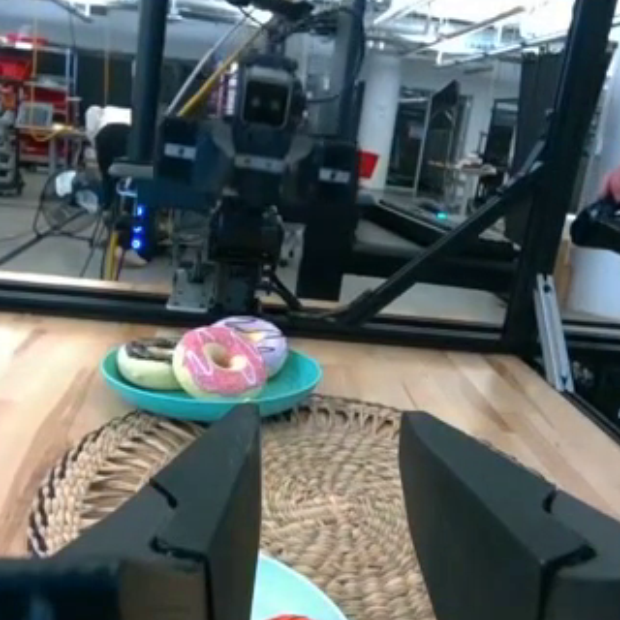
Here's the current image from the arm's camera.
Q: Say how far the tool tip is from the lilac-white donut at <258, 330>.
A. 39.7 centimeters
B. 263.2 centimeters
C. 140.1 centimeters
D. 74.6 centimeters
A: A
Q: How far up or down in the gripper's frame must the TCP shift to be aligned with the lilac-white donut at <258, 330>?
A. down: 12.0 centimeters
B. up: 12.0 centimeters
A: A
